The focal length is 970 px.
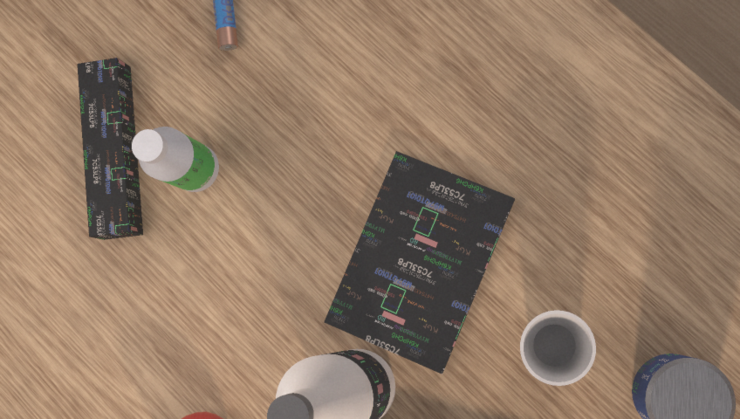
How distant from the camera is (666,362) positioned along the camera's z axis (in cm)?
83.9

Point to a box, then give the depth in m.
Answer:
(109,149), 1.003 m

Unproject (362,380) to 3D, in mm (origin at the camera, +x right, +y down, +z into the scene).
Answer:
(-6, 140, 798)

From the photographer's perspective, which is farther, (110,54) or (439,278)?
(110,54)

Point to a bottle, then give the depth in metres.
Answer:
[175,158], 0.918 metres

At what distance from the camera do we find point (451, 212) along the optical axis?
97.1 centimetres

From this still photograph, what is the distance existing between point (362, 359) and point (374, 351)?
10.0 centimetres

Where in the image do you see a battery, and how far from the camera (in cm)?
(225, 24), 101.8 cm

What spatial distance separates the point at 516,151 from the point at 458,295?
0.156m

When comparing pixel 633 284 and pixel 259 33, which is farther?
pixel 259 33

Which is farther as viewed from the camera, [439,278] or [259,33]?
[259,33]

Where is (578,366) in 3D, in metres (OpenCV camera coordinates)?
(0.191, 0.144, 0.894)

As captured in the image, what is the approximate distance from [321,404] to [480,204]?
1.052 feet

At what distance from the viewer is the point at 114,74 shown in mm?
1012

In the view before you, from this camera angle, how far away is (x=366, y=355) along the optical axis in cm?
91.6

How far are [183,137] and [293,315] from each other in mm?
213

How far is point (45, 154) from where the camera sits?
41.54 inches

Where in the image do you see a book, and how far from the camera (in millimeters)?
[419,261], 970 millimeters

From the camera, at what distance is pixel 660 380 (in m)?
0.828

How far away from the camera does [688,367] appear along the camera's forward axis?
82.6 cm

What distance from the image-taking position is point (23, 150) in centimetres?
105.9
